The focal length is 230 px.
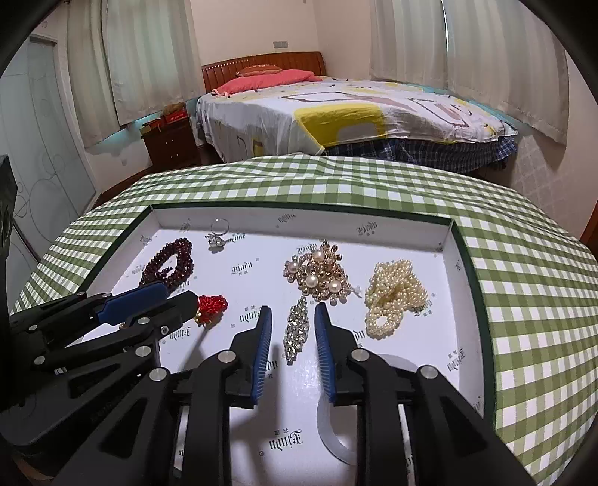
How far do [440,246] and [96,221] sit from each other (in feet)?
1.812

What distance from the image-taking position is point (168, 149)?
1643 millimetres

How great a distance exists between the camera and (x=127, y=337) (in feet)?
0.237

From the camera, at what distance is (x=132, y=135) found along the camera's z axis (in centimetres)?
161.9

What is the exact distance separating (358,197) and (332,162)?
162 mm

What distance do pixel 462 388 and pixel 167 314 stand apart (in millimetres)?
179

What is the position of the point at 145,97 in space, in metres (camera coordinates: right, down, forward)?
(-1.360, -1.470, 1.405)

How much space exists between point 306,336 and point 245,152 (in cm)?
72.8

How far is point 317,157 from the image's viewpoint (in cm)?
36.0

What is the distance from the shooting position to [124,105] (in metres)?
1.311

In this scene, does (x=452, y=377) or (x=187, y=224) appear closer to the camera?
(x=452, y=377)

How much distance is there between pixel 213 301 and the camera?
157 mm

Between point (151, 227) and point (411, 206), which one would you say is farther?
point (151, 227)

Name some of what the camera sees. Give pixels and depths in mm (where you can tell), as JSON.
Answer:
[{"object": "crystal brooch", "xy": [297, 329], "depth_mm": 146}, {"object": "pearl strand", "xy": [392, 295]}, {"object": "pearl-and-gold brooch", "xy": [318, 273], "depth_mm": 166}]

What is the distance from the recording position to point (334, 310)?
154mm

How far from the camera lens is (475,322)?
0.103 metres

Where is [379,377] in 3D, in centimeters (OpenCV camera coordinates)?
(2.9, 4.0, 6.4)

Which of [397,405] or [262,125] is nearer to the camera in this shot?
[397,405]
